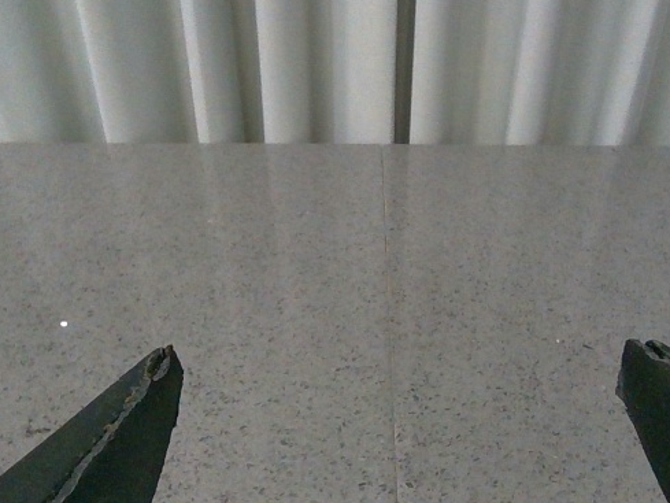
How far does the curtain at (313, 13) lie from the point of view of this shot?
about 60.8 centimetres

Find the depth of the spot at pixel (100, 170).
about 58.2 centimetres

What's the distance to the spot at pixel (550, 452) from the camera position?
about 28.0 centimetres

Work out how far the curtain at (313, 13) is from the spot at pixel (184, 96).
about 19.3 centimetres

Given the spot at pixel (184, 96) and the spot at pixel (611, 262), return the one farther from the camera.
the spot at pixel (184, 96)

